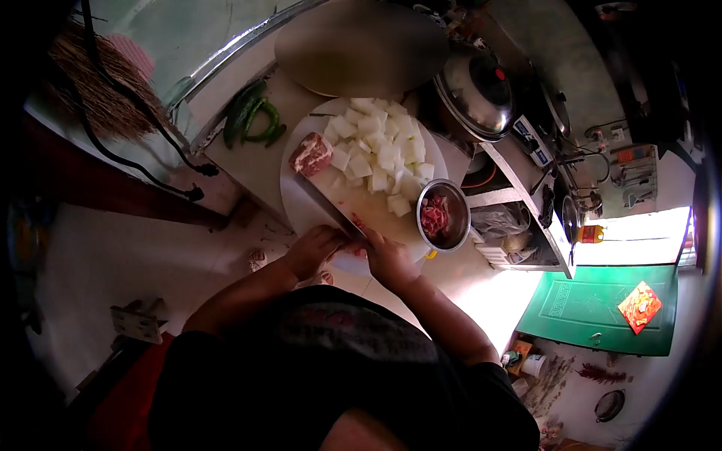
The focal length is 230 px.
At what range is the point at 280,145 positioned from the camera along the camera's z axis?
1.466ft

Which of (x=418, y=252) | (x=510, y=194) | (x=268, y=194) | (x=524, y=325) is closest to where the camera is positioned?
(x=268, y=194)

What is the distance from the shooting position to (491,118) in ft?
1.856

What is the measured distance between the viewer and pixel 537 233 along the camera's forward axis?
1247 millimetres

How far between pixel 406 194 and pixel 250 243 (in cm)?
90.5

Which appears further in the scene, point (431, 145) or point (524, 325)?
point (524, 325)

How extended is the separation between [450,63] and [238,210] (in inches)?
43.04

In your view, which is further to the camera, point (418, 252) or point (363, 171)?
point (418, 252)

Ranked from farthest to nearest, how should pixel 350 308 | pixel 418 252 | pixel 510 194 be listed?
pixel 510 194
pixel 418 252
pixel 350 308

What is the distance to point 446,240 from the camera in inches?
20.96

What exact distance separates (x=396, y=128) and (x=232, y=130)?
353mm

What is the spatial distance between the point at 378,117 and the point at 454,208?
0.290 m

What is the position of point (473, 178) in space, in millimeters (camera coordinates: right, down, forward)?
(609, -200, 1115)

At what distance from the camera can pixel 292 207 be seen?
43.1cm

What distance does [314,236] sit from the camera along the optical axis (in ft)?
1.257

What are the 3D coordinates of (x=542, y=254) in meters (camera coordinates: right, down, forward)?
(1.307, 0.271, 1.241)

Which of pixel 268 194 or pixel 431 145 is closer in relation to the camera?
pixel 268 194

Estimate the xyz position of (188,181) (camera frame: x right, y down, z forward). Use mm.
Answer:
(-424, -86, 455)

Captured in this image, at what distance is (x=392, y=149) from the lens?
18.69 inches

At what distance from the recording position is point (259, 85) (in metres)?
0.403

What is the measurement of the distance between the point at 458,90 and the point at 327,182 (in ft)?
1.433

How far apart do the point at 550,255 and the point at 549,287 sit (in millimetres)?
874

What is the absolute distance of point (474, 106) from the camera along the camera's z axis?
54.5cm
